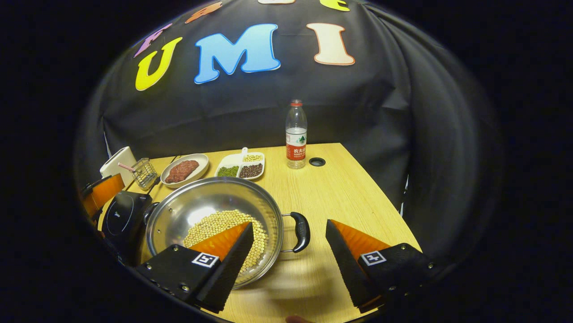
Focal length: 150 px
### Depth check: which is nearer the camera, the wooden table at (344, 192) or the spot at pixel (293, 239)?
Looks like the spot at pixel (293, 239).

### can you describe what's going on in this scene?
a gripper with two orange-lined fingers is reaching over a light wooden table with a metal pan of yellowish beans on it. behind the pan are a bowl of reddish stuff, a white divided dish and a clear bottle with a red and white label. a black cloth hangs at the back with big colorful letters on it.

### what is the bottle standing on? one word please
table

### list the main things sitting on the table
metal pan, bowl, divided dish, bottle, wire basket

### The spot at pixel (174, 162) from the wooden table at (344, 192), distance? No need to be exact.
~615 millimeters

